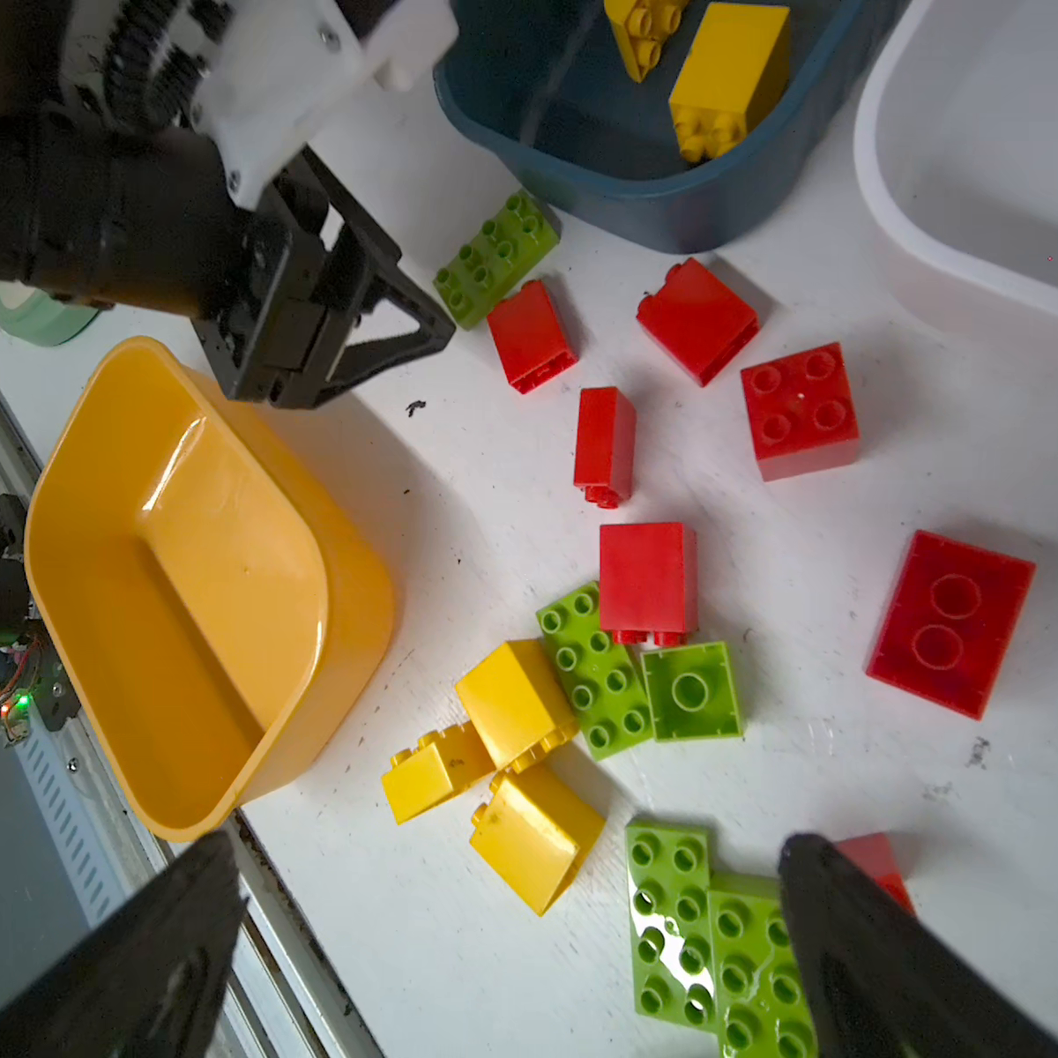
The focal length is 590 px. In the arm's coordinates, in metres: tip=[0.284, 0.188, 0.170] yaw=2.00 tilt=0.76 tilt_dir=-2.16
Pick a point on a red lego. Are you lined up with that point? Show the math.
Red lego: pixel (960, 592)
Going straight down, the gripper lands at: (668, 732)
Offset right in the picture ~ 0.093 m
Offset up in the picture ~ 0.047 m
Picture right, in the arm's axes = (cos(yaw), sin(yaw)) = (cos(2.00), sin(2.00)) = (-0.416, 0.909)
Picture up, in the arm's axes = (-sin(yaw), cos(yaw)) = (-0.909, -0.416)
Move = offset right * picture right + offset up * picture up = 0.093 * (-0.416, 0.909) + 0.047 * (-0.909, -0.416) = (-0.081, 0.065) m
Target = tip + move = (0.284, 0.188) + (-0.081, 0.065) = (0.203, 0.253) m
Distance to move = sqrt((-0.081)**2 + 0.065**2) = 0.104 m
Lined up (within 0.02 m)? 0.104 >= 0.02, so no
